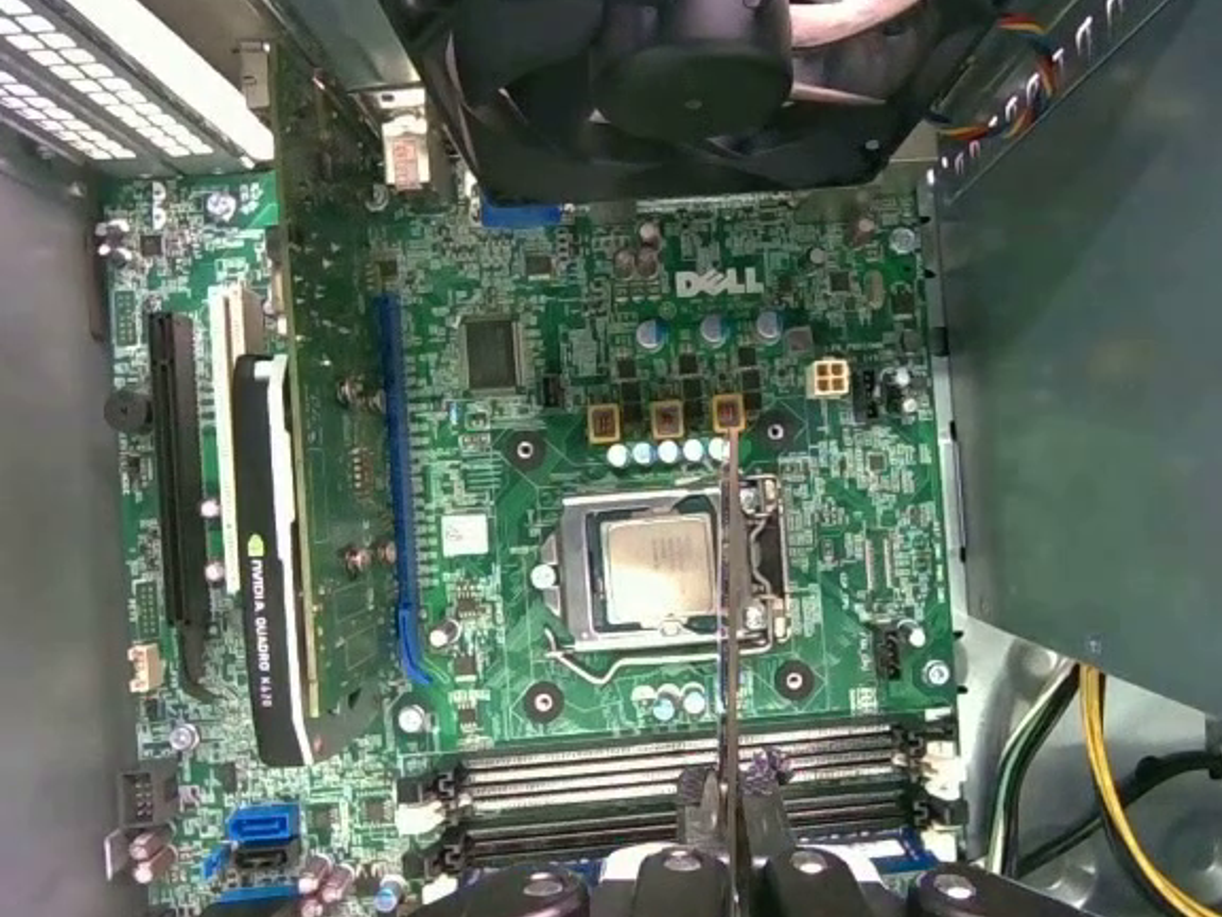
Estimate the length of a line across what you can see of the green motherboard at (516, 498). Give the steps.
Physical size ≈ 24.3 cm
Endpoints: (124, 528), (938, 467)
Apparent size = √((938 − 124)² + (528 − 467)²) = 816 px
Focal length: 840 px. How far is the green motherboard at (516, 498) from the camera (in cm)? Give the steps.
Distance = focal length × physical size ÷ apparent size = 840 × 24.3 ÷ 816 = 25.0 cm
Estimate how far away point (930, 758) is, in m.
0.24
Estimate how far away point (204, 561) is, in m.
0.24
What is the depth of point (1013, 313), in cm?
21.9
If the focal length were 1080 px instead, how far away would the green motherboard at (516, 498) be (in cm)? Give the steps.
Distance = focal length × physical size ÷ apparent size = 1080 × 24.3 ÷ 816 = 32.2 cm
